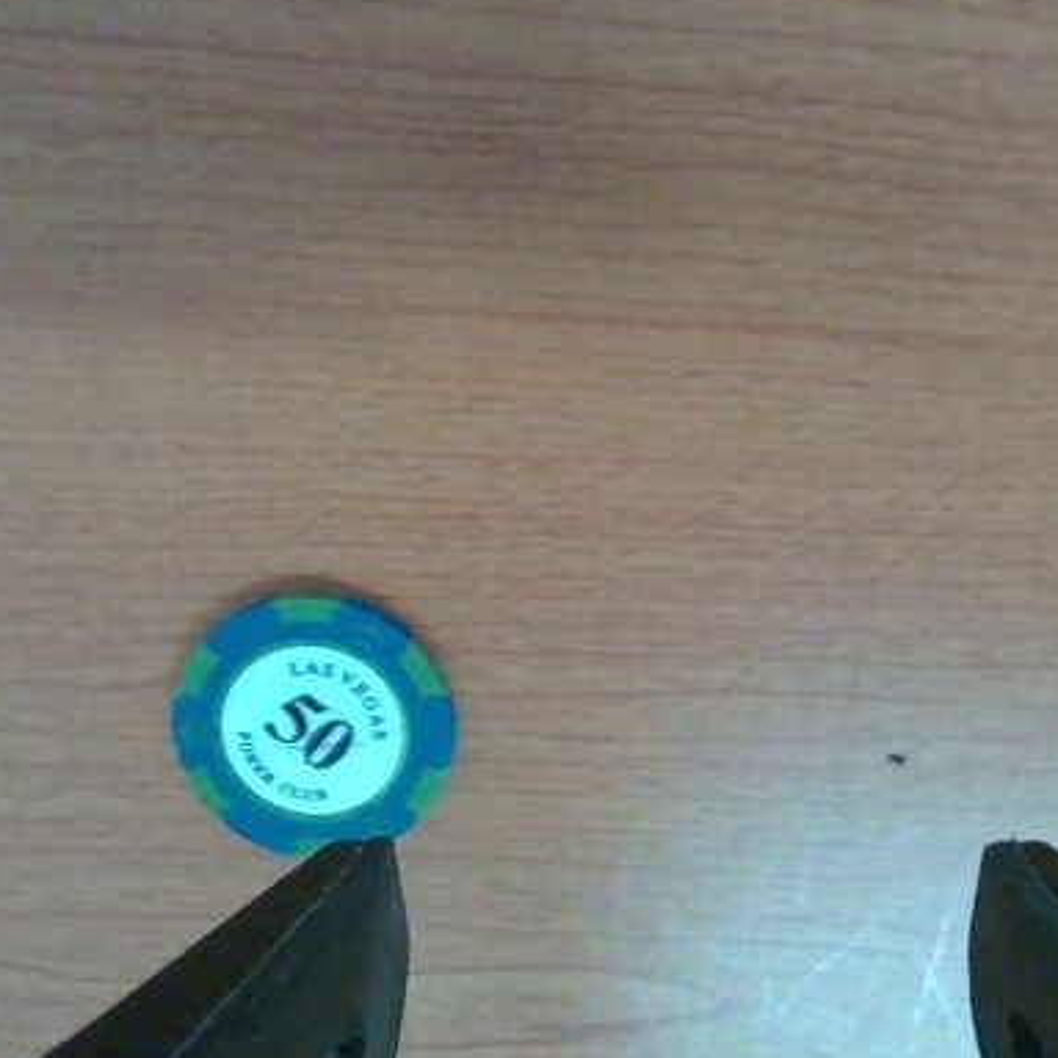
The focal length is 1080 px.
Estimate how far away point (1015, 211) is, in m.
0.144
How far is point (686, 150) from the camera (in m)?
0.142
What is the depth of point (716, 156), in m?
0.142
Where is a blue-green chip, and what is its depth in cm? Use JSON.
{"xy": [316, 730], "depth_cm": 15.3}
